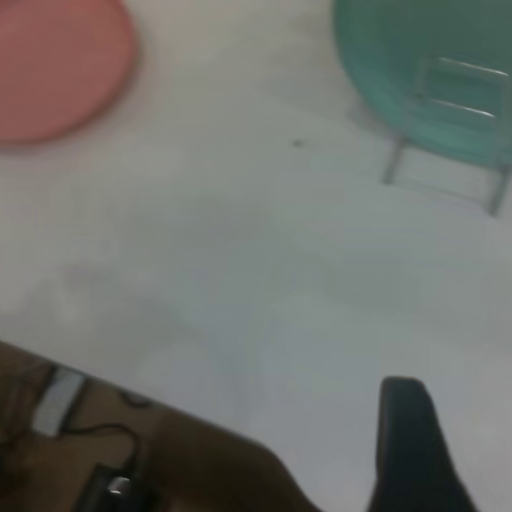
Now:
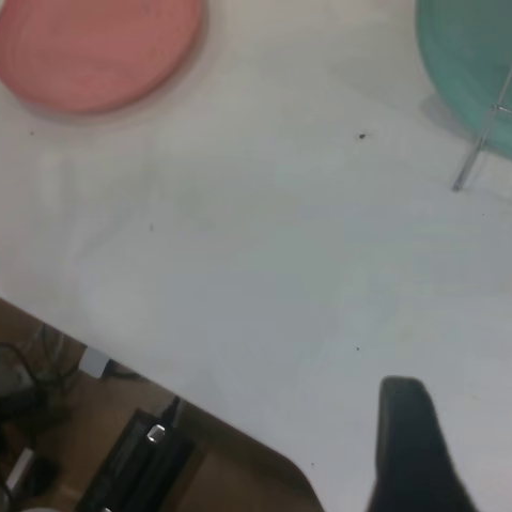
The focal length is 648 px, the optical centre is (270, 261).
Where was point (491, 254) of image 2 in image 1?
[423, 236]
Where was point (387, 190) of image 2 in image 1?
[324, 189]
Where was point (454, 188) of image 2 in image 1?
[385, 182]
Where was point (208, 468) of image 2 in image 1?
out of view
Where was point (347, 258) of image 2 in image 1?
[293, 252]
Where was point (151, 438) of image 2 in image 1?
[114, 491]
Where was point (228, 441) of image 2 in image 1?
[192, 486]
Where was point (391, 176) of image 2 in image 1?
[326, 176]
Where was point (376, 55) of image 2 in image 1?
[303, 72]
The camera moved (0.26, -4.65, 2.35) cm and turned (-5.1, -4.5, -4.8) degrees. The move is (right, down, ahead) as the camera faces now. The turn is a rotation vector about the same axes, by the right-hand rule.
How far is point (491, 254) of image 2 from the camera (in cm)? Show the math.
Match in image 1: (423, 236)
Lens distortion: small
Without the rotation = (423, 236) rotated by (5.1, 4.5, 4.8) degrees = (483, 192)
Disparity in y = 192 - 254 = -62 px
Pixels from centre = 192 - 261 = -69 px
Depth = (focal length * move down - pixels from centre * move ahead) / disparity = (648 * (-4.65) - (-69) * 2.35) / (-62) = (-3013.2 - (-162.15)) / (-62) = -2851.05 / (-62) = 46.0 cm
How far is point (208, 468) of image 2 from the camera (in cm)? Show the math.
Match in image 1: out of view, so can't triangulate
Estimated depth ~ 131.9 cm
